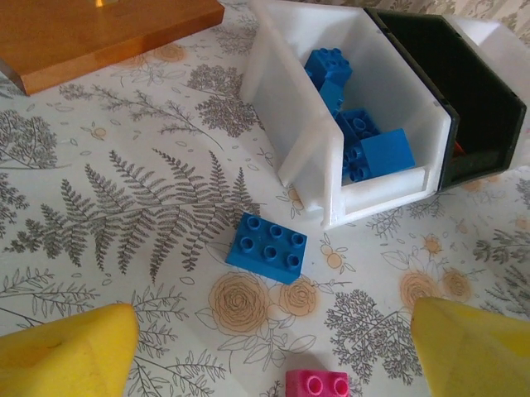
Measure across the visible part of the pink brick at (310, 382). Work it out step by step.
Actual size ~ 3.6 cm
Edges: (286, 382), (349, 382)
Size in the image = 349 - 286 = 63 px
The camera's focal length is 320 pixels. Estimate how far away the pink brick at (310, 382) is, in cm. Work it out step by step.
Depth = focal length * actual size / size in the image = 320 * 3.6 / 63 = 18.3 cm
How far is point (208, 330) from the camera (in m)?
0.193
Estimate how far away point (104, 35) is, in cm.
26.5
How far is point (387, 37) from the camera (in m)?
0.289
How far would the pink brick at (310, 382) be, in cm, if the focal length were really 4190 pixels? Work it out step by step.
Depth = focal length * actual size / size in the image = 4190 * 3.6 / 63 = 239.4 cm
